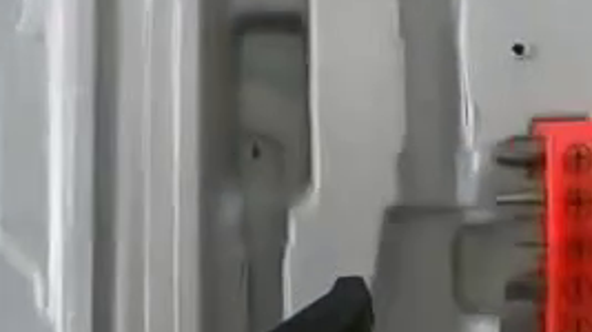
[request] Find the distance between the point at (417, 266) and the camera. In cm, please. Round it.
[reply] around 13 cm
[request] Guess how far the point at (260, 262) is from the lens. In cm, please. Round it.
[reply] around 13 cm
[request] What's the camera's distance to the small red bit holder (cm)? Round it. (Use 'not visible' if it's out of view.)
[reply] around 12 cm
